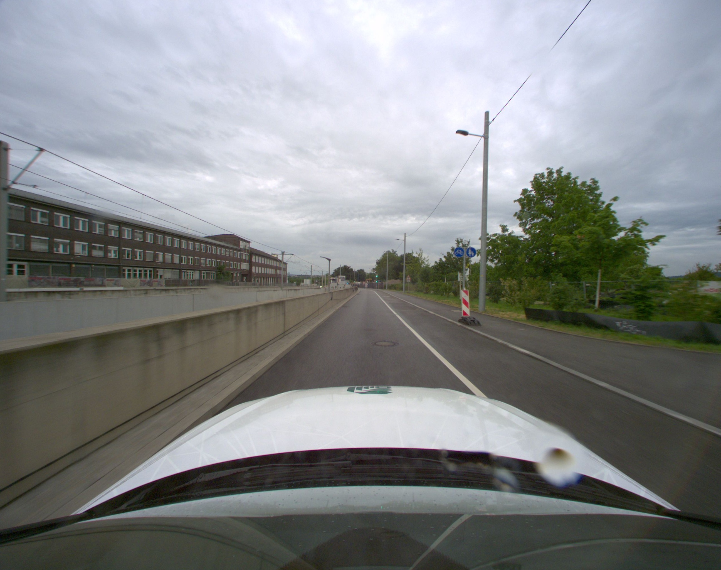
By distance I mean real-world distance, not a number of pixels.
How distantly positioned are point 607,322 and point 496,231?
116ft

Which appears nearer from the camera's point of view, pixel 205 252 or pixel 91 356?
pixel 91 356

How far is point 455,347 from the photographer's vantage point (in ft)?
20.7

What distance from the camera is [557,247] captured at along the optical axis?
15.9 metres

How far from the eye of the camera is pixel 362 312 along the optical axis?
13.9 m

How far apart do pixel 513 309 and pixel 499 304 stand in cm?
231

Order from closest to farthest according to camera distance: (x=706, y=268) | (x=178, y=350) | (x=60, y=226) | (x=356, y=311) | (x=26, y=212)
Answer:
1. (x=178, y=350)
2. (x=356, y=311)
3. (x=26, y=212)
4. (x=60, y=226)
5. (x=706, y=268)

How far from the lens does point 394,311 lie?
14.3m

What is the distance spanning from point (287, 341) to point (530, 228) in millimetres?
40083

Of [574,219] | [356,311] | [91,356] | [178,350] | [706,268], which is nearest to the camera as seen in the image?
[91,356]

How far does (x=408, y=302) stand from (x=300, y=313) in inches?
532

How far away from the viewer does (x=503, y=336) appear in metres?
7.31

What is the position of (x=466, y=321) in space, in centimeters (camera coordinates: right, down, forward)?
(384, 142, 1032)

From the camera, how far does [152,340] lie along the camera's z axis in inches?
114

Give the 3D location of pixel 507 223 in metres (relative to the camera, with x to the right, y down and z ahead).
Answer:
(20.62, -8.57, 39.22)

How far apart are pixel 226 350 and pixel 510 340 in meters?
6.25

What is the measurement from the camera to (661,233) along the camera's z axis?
13958 millimetres

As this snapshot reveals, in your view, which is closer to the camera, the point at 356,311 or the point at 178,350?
the point at 178,350

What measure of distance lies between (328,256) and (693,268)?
96.0m

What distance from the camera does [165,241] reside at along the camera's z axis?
201 ft

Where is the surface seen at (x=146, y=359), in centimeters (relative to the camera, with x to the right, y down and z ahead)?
(-228, 78, 280)

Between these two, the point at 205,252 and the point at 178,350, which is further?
the point at 205,252

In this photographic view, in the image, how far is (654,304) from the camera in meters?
11.0
